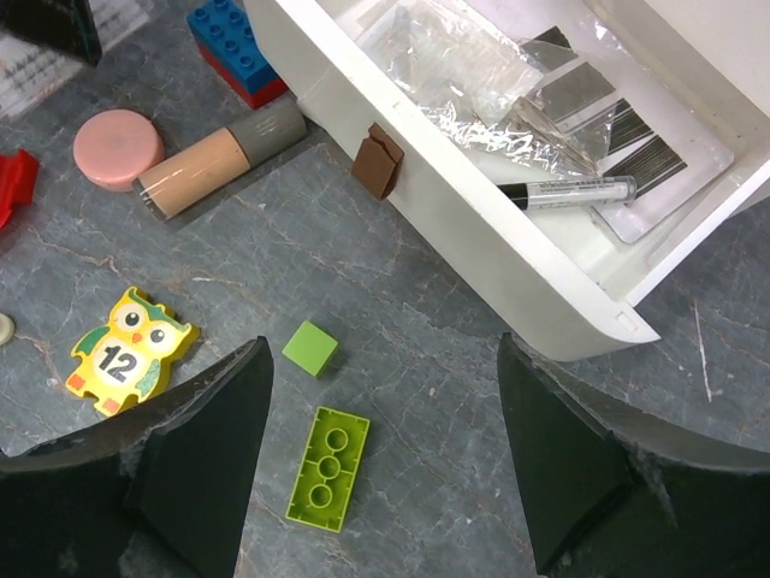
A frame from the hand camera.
If a hand at the photo's centre retreats from the drawer at (560, 277), does it go right or left? left
Panning which way, left or right, would be sensible if you want the pink disc at (117, 143) centred in the shot? left
